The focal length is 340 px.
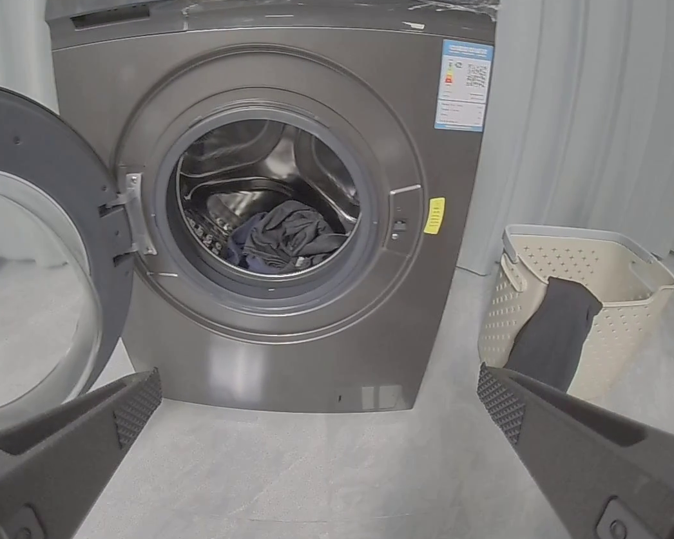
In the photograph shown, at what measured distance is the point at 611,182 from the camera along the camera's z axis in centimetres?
104.7

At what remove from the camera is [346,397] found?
0.68 m

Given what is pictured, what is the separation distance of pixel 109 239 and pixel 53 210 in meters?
0.09

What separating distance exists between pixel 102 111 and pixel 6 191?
17.2 cm

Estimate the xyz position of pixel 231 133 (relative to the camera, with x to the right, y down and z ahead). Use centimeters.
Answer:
(-22.2, -28.3, 64.2)

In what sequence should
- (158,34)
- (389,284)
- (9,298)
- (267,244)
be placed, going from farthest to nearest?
(9,298)
(267,244)
(389,284)
(158,34)

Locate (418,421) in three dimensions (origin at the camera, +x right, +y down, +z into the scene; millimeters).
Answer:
(180, 340, 723)

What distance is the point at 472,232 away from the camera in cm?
112.7

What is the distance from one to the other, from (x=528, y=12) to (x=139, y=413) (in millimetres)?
1151

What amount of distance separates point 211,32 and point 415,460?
0.80 metres

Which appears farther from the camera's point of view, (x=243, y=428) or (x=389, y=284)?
(x=243, y=428)

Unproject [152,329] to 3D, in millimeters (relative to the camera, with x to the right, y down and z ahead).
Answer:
(-333, 119, 564)

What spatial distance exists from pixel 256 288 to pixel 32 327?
792 mm

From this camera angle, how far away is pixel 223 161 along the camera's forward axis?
68.9 cm

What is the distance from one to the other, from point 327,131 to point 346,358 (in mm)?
402

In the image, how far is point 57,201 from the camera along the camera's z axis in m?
0.31

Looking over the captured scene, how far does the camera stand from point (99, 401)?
77 millimetres

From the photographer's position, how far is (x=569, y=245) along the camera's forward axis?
2.513 feet

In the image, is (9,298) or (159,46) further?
(9,298)

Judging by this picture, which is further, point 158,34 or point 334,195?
point 334,195

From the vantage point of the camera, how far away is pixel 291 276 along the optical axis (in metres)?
0.60

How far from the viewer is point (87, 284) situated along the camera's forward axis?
313mm

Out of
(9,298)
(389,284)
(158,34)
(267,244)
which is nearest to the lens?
(158,34)
